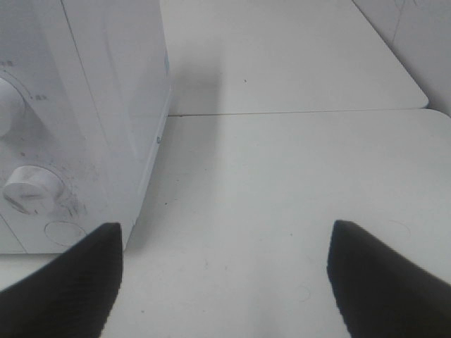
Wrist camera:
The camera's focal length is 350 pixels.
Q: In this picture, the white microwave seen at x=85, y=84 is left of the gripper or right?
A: left
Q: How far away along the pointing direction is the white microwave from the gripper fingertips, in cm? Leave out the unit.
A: 14.5
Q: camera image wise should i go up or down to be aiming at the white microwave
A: up
